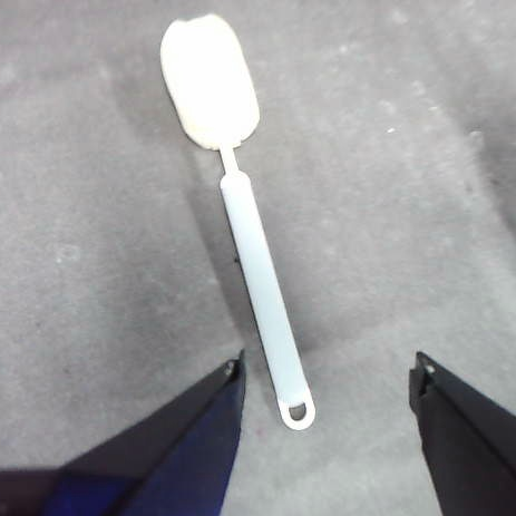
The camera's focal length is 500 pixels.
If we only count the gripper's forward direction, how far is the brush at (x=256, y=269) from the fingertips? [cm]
17.5
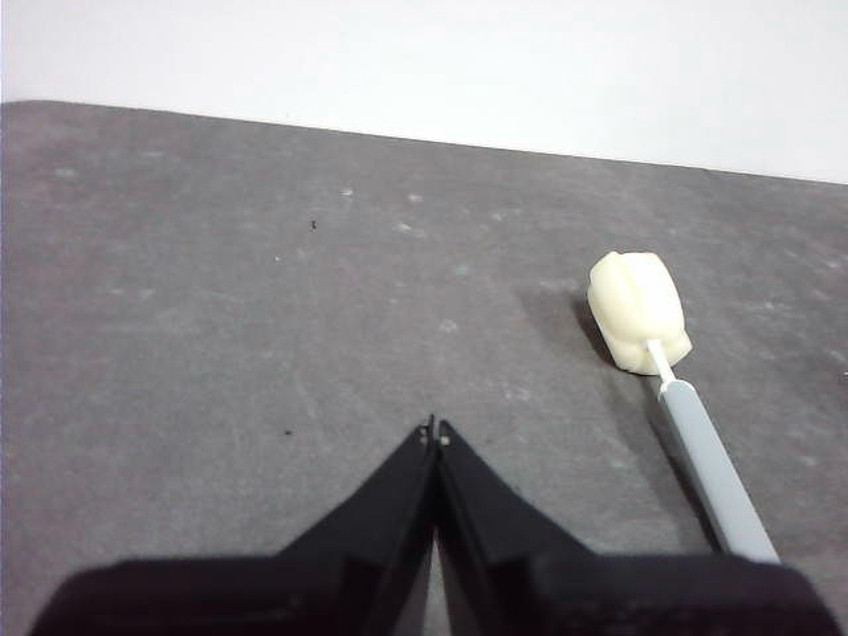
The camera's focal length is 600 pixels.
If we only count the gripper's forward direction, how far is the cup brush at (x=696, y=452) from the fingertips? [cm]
14.0
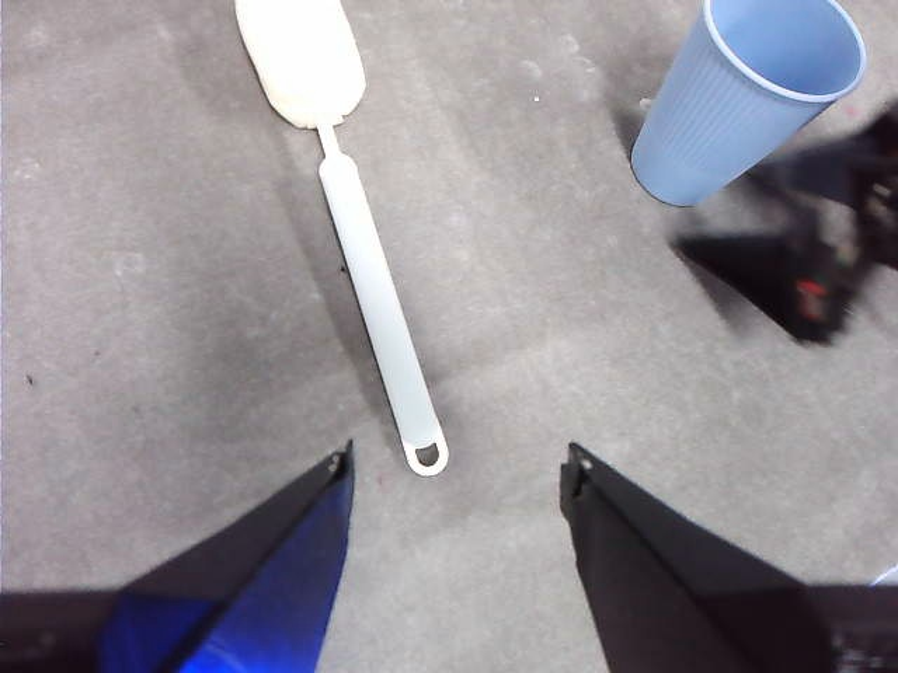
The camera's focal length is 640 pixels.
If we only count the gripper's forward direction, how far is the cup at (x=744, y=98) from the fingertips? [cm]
18.4
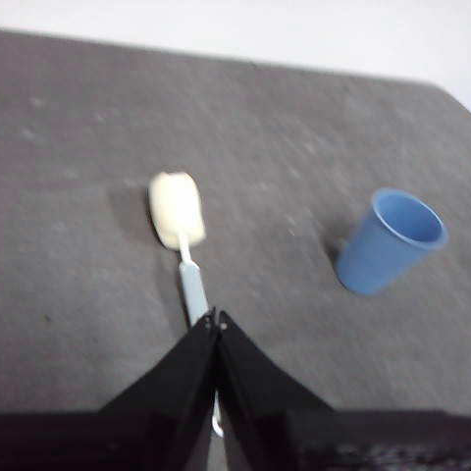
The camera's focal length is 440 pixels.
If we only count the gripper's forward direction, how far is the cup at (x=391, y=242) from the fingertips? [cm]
30.3
